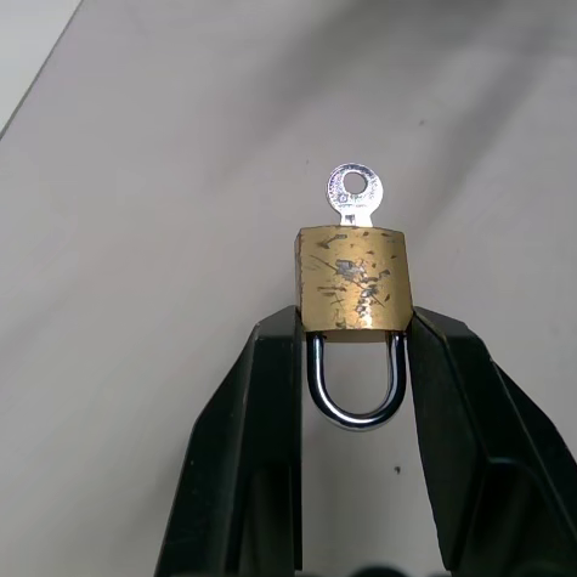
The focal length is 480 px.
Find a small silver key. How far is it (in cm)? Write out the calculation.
Location: (355, 207)
Endpoints: (327, 194), (382, 194)
Apparent size = 382 − 327 = 55 px
Real size ≈ 1.1 cm
Distance from the camera = focal length × real size / apparent size = 480 × 1.1 / 55 = 9.6 cm
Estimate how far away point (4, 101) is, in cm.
19.0
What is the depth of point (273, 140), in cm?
18.5
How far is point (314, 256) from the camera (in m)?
0.092
